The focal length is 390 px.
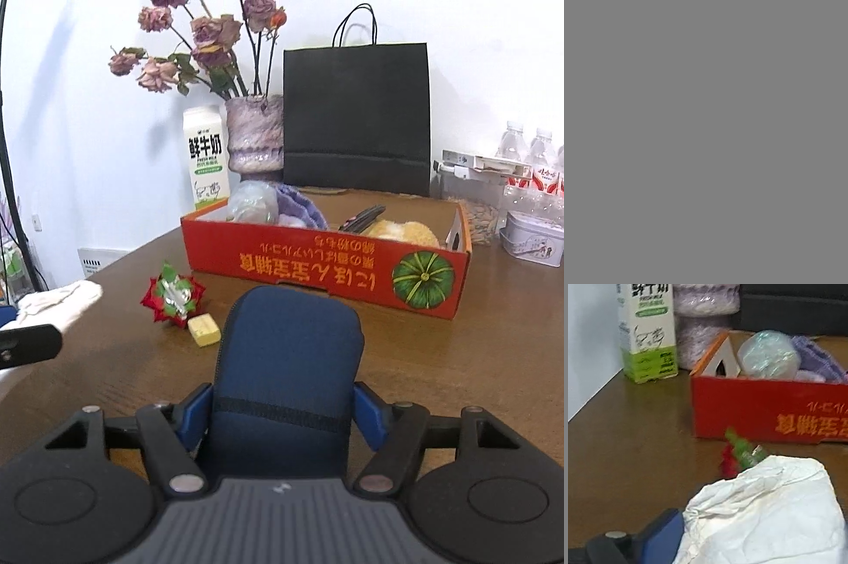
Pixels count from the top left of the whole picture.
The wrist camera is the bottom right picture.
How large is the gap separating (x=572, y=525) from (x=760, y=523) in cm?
20.6

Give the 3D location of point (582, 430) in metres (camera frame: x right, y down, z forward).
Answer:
(-0.150, 0.008, 0.448)

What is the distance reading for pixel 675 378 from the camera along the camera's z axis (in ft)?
1.97

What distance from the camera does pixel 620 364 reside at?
0.77m

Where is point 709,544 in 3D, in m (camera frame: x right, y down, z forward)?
(0.000, 0.042, 0.131)

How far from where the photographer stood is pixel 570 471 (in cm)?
36.4

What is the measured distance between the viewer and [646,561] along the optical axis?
0.11m

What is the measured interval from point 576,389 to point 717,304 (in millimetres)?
395

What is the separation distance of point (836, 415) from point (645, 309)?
327mm

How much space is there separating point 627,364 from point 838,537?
20.79 inches

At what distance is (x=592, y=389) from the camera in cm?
80.1

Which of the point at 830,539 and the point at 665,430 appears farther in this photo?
the point at 665,430

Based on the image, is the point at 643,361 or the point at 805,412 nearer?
the point at 805,412

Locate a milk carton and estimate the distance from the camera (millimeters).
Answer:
(646, 308), 550 millimeters

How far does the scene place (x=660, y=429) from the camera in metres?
0.44

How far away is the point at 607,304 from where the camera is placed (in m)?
0.72

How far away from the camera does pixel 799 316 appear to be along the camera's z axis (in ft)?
1.88

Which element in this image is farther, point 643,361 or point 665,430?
point 643,361
